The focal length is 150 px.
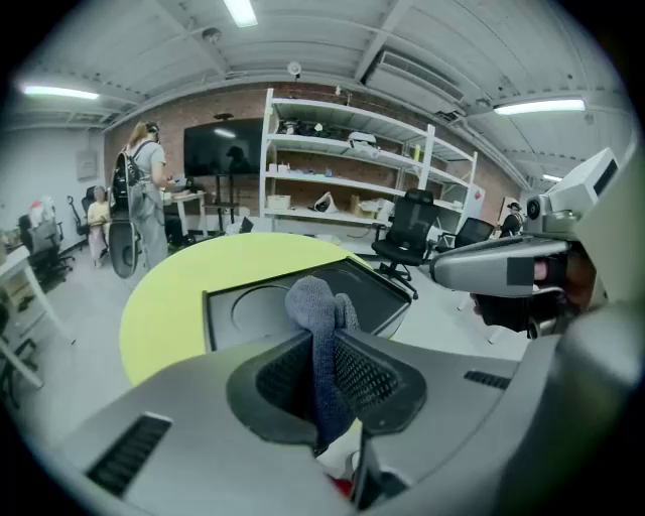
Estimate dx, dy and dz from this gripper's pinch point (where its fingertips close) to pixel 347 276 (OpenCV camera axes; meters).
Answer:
(0.032, -0.019, 0.140)

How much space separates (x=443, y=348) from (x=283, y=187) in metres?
2.772

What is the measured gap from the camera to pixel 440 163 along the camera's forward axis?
2223 mm

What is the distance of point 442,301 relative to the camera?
4.923 feet

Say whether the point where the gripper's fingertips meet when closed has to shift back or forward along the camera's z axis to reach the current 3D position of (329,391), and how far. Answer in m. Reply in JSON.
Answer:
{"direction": "back", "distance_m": 0.026}

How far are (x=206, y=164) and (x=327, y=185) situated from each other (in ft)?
5.904

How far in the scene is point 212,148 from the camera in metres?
1.508

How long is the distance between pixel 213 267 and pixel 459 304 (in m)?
2.296

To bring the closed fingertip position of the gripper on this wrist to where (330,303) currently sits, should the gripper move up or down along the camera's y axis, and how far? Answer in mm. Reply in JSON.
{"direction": "up", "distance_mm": 22}

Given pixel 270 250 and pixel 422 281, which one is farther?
pixel 422 281

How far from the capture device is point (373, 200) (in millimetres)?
1960

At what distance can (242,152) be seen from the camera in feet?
5.262

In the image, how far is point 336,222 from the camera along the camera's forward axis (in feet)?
8.392

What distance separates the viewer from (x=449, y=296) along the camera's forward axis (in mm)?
1594

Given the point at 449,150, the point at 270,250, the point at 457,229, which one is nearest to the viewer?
the point at 270,250

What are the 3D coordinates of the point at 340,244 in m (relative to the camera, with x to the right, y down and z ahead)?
(0.245, -0.162, 2.142)

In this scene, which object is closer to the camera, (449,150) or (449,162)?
(449,150)

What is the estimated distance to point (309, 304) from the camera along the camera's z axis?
3.77 inches

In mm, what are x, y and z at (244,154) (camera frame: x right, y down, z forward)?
(-1001, -1295, 1618)

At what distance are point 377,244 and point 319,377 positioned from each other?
1.565 meters

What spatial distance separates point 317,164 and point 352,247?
138.6cm

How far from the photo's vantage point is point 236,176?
2091 mm

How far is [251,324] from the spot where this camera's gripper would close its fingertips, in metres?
0.089

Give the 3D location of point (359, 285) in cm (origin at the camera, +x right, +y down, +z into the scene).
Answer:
(5.7, 4.7, 23.2)

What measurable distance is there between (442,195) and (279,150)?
10.171ft

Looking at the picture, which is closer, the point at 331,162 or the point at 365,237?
the point at 331,162

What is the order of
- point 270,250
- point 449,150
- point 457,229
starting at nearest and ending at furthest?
point 270,250
point 449,150
point 457,229
